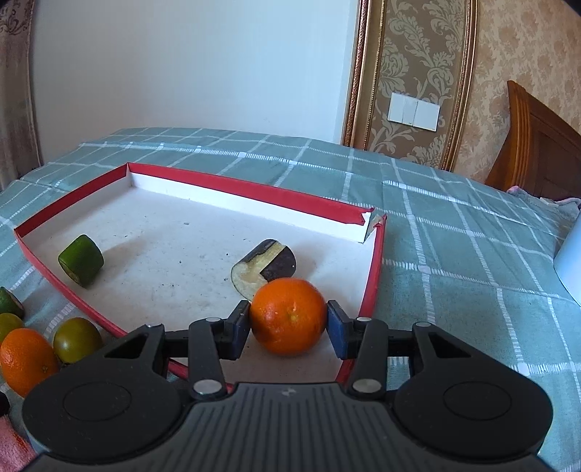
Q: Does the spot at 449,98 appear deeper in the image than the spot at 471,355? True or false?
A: true
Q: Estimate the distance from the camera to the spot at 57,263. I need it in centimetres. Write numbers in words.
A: nineteen centimetres
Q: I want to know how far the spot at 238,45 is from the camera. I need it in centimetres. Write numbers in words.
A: sixty-six centimetres
